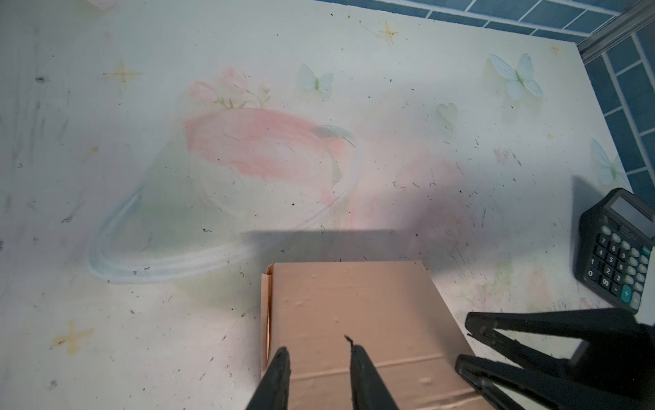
Operator: For the next grasp on the box near (378, 302), shift left or shift right? Reply in plain English.
Robot: From what I can see, right.
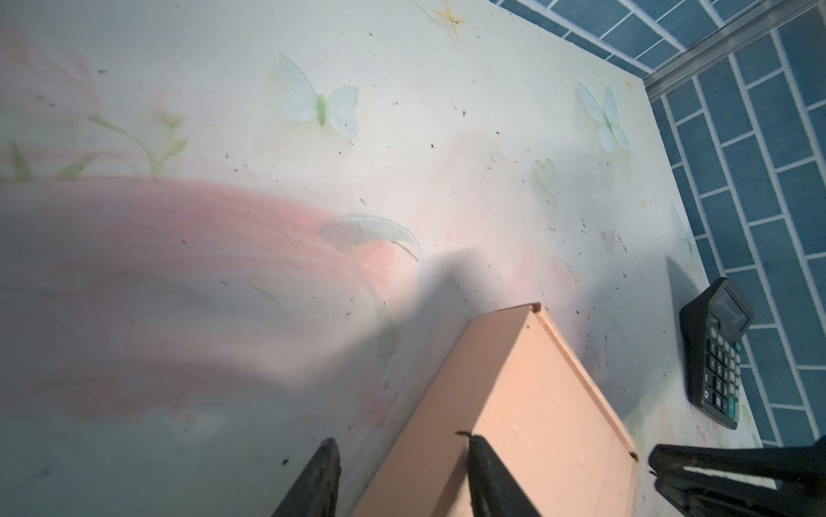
Operator: For the next grasp on the box near (512, 390), shift left or shift right? Reply in plain English.
Robot: From what I can see, right.
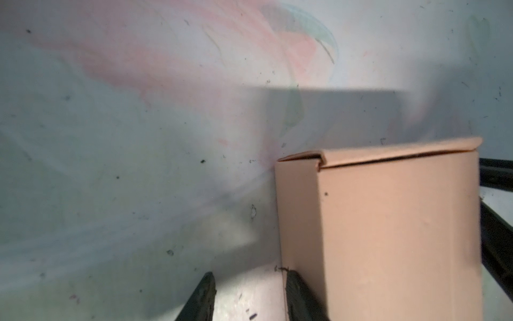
Operator: For the next grasp on the box near (378, 210), shift left or shift right? Reply in plain English.
Robot: From what I can see, right.
